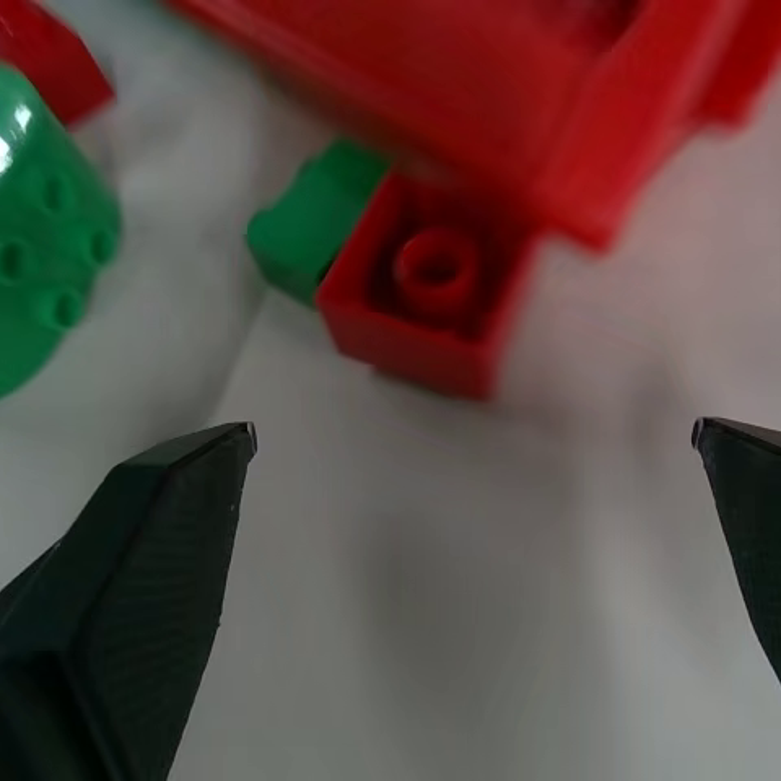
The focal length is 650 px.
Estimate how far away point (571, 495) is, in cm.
12.1
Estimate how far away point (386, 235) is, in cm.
11.5
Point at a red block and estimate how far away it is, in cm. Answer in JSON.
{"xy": [417, 300], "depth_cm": 11.0}
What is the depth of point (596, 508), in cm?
12.0
